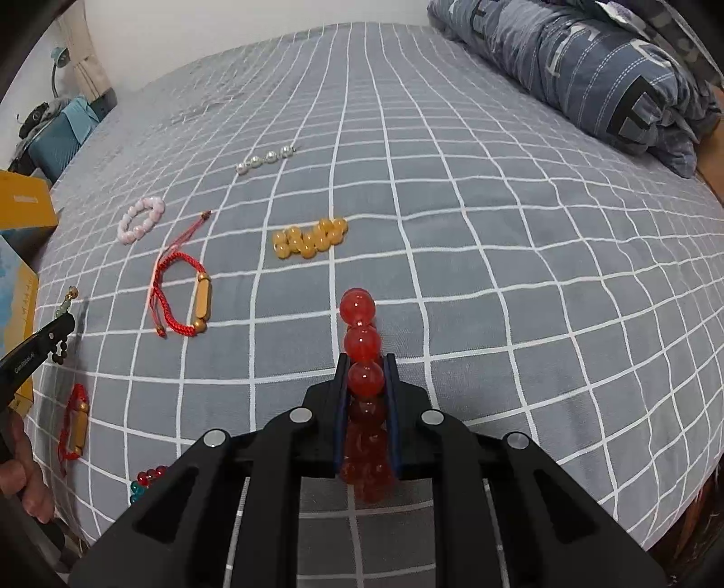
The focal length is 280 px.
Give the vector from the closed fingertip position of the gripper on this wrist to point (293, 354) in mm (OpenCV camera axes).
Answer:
(-42, -4, 16)

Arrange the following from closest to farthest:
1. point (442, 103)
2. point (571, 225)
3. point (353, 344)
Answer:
point (353, 344), point (571, 225), point (442, 103)

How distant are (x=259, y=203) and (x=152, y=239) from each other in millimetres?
113

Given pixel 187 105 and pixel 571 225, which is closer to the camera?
pixel 571 225

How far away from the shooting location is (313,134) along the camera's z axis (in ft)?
0.90

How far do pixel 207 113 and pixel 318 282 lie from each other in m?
0.52

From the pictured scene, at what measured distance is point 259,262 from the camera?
0.18 metres

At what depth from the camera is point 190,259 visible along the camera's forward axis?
17.6 cm

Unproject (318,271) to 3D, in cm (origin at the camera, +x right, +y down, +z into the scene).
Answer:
(-3.2, -1.5, 17.2)

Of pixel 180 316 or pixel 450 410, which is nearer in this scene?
pixel 450 410

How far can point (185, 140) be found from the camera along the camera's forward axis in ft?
1.08

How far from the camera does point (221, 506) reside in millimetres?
43

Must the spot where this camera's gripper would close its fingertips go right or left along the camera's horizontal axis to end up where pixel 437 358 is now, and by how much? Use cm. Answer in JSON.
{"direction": "right", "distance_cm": 3.5}

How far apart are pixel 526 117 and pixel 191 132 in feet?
1.81

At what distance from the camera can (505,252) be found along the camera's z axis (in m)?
0.17

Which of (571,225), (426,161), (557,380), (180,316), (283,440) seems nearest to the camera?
(283,440)

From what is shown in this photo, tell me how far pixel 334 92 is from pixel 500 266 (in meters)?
0.41

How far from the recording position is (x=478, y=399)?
0.421 ft

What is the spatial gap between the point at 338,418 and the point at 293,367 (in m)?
0.07

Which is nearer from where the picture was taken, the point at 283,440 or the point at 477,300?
the point at 283,440

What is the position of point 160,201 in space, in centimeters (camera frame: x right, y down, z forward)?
(-21.6, -9.6, 21.7)

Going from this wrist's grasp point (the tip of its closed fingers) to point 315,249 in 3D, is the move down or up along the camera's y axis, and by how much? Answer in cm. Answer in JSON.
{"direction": "up", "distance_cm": 6.6}

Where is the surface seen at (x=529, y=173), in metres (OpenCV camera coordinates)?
(0.150, -0.114, 0.213)

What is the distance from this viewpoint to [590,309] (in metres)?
0.15

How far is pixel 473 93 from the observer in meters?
0.37

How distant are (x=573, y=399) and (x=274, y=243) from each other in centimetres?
21.5

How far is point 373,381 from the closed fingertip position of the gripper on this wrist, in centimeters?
3.4
